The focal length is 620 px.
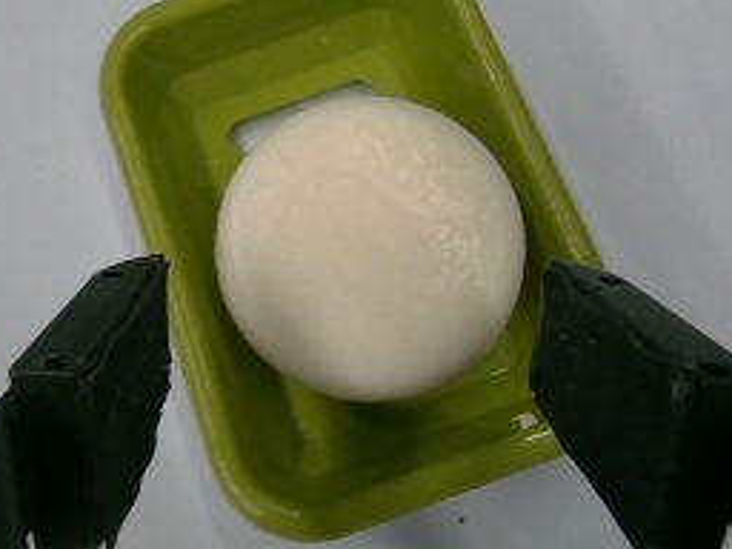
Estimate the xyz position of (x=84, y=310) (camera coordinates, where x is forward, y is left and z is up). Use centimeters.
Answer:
(7.6, 3.6, -0.5)

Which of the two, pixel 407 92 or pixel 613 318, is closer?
pixel 613 318

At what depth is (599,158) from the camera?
0.593 ft

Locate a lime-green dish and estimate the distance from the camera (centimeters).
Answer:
(147, 81), 14.9 centimeters

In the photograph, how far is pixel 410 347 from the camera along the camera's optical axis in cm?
12.1

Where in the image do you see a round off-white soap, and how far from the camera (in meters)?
(367,244), 0.123 meters

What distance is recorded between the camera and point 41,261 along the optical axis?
0.167 meters

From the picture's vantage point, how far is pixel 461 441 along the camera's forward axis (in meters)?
0.136

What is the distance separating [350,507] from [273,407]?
0.104ft

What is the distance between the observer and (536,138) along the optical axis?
0.467 ft

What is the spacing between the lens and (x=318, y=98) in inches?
6.77

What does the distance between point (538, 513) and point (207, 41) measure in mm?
145

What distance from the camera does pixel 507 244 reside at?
12.7 centimetres

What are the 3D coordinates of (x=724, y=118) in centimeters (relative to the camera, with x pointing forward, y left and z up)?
(18.5, -9.9, 4.4)

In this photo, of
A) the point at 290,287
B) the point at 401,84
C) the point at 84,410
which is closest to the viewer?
the point at 84,410

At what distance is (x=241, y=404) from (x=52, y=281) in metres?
0.073

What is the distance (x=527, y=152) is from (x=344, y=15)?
0.205 ft

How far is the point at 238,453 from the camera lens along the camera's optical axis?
4.99 inches

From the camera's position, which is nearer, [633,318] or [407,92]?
[633,318]
